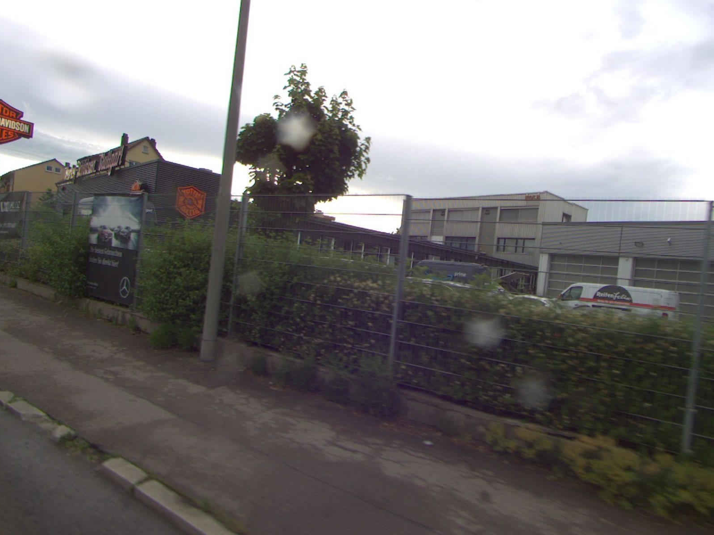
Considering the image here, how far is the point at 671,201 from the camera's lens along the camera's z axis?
10.5 feet

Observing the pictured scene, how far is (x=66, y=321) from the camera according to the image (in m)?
7.23

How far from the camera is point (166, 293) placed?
6.44 meters

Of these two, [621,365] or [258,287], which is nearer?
[621,365]

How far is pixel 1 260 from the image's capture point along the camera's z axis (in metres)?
11.5

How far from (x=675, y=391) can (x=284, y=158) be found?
7520mm

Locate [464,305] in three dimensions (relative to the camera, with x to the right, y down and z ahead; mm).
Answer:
(1029, 349, 4131)

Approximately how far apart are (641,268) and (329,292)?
28.0 m

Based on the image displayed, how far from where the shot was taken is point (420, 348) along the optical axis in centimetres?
440

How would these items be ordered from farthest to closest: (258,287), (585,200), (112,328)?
(112,328) > (258,287) > (585,200)

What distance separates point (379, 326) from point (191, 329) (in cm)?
296

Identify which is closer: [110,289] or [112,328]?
[112,328]

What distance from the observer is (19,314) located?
24.2 ft

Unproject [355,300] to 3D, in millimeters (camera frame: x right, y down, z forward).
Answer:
(-11, 357, 4880)

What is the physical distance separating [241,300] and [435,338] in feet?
9.52

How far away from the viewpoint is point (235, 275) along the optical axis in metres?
5.95

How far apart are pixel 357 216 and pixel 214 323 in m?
2.37

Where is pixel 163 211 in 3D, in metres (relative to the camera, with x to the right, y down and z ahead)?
(-3.01, -0.84, 7.10)

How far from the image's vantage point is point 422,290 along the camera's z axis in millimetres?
4488

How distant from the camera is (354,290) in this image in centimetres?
498

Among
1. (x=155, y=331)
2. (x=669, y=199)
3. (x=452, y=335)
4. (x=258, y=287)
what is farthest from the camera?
(x=155, y=331)

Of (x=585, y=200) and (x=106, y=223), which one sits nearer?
(x=585, y=200)

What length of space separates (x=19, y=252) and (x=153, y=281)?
21.7 ft
